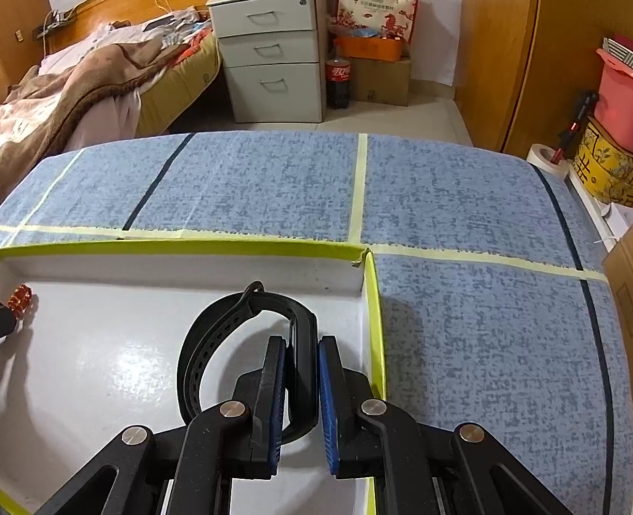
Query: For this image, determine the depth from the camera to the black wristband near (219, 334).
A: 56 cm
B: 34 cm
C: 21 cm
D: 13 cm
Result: D
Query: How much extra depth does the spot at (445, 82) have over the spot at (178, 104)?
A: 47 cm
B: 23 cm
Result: A
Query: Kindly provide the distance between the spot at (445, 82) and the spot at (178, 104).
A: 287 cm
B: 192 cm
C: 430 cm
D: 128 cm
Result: D
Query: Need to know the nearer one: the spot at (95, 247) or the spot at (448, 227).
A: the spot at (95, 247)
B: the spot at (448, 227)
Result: A
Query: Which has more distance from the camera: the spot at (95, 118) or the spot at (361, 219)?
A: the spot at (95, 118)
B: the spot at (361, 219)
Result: A
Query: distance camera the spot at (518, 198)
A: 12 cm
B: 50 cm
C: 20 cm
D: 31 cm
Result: C
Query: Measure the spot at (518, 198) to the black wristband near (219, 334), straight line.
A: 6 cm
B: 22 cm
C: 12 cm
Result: B
